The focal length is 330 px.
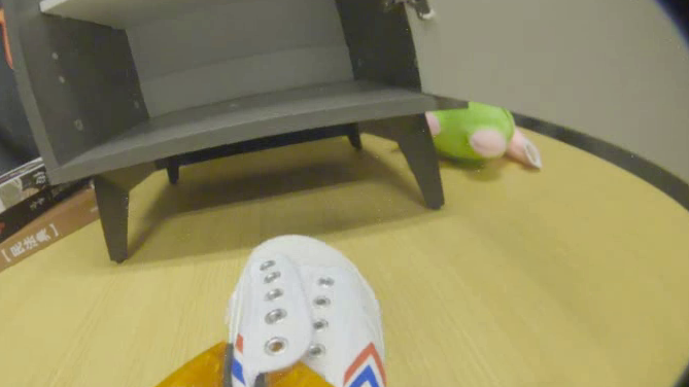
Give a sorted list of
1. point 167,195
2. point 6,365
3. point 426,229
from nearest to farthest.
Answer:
point 6,365, point 426,229, point 167,195

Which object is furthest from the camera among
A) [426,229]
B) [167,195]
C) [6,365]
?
[167,195]

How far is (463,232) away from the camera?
1.077 feet

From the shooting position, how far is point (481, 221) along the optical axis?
34.4 centimetres

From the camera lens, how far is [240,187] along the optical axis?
0.475 metres

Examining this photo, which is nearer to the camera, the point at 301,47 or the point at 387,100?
the point at 387,100

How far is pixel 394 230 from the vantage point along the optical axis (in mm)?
341

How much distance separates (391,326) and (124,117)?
41.7 cm

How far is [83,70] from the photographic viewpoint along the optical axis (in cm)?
25.8

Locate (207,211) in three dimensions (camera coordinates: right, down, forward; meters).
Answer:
(-0.176, 0.026, 0.403)

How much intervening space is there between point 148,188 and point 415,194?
436 mm

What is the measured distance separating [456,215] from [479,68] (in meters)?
0.200

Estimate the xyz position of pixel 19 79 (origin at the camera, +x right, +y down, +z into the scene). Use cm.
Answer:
(-25.7, -12.4, 16.0)

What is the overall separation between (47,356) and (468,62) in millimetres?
414

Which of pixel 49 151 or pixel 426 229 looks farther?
pixel 426 229

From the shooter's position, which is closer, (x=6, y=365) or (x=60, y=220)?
(x=6, y=365)

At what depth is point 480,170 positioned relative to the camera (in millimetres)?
480

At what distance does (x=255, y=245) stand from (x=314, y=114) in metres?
0.162

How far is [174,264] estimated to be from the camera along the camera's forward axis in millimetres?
291

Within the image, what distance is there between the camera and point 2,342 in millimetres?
143

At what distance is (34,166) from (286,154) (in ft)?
1.484

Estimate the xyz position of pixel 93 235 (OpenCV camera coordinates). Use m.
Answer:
(-0.334, 0.063, 0.351)

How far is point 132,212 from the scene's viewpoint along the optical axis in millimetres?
411
